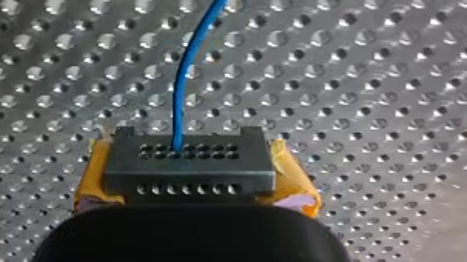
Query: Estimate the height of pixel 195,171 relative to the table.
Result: Approx. 111mm
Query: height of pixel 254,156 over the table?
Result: Approx. 105mm
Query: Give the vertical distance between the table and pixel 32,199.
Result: Approx. 0mm
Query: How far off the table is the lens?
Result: Approx. 176mm
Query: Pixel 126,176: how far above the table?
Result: Approx. 112mm
